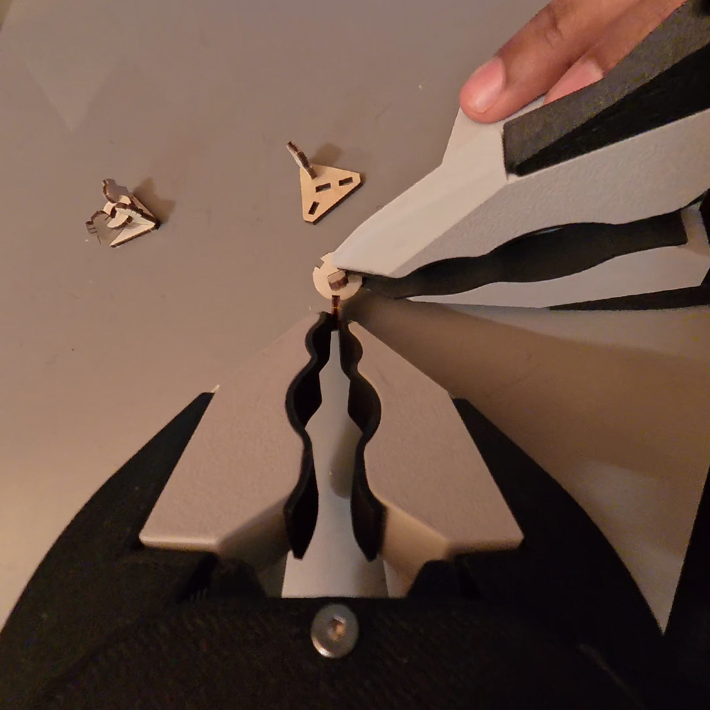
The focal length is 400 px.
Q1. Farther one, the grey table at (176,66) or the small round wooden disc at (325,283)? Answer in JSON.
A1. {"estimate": "grey table"}

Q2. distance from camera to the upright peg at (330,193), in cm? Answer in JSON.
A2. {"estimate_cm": 17.0}

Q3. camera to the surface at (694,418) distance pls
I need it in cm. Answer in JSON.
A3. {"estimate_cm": 12.2}

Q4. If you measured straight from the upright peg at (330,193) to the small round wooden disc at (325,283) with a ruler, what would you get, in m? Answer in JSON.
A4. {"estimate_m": 0.053}

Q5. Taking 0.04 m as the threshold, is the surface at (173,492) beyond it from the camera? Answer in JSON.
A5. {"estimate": true}

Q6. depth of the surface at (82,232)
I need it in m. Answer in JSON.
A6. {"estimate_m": 0.207}

